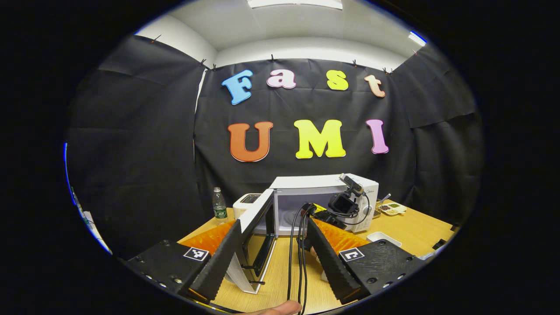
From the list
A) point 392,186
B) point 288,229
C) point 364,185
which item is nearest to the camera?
point 364,185

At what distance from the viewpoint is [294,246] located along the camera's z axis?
15.55 inches

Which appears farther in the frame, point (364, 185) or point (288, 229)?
point (288, 229)

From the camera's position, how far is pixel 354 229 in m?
0.400

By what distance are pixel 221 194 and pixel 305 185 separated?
1.181ft

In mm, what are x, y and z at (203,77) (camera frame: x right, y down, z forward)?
(-642, -800, 875)

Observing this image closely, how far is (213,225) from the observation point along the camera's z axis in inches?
20.55

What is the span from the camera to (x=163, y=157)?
62.1cm

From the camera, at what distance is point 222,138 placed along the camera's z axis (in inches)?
34.78

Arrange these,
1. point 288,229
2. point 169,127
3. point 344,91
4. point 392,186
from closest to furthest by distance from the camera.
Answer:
point 288,229, point 169,127, point 392,186, point 344,91

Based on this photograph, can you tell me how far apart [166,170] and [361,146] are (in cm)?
126.6

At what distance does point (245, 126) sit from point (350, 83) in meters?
0.947

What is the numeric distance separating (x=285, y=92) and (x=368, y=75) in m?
0.849

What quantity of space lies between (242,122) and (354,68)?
1171 millimetres

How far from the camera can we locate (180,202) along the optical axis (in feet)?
2.268

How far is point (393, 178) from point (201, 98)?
1617 millimetres

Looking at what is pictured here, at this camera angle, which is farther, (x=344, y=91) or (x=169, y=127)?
(x=344, y=91)

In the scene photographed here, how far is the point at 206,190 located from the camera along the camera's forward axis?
2.832ft

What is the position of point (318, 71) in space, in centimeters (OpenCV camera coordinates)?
(33.2, -82.1, 90.5)

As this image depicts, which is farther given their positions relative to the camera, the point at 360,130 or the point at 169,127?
the point at 360,130

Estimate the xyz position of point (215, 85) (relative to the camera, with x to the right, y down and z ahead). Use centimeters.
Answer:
(-50.7, -67.9, 90.5)

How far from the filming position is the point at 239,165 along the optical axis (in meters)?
0.876

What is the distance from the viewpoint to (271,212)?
0.451 m
